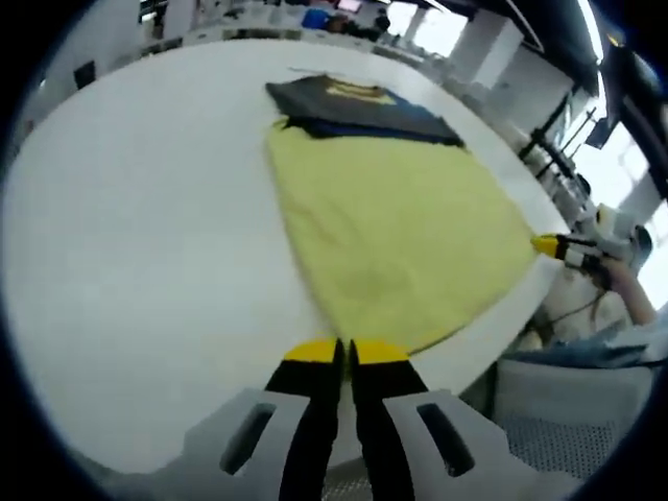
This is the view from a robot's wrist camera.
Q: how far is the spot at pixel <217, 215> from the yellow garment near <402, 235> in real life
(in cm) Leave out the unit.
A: 14.3
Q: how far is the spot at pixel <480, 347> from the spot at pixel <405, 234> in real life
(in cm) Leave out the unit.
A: 11.6
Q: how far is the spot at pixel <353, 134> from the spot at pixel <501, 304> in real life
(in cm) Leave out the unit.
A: 25.1
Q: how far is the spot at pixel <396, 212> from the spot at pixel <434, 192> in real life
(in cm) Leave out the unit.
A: 7.3
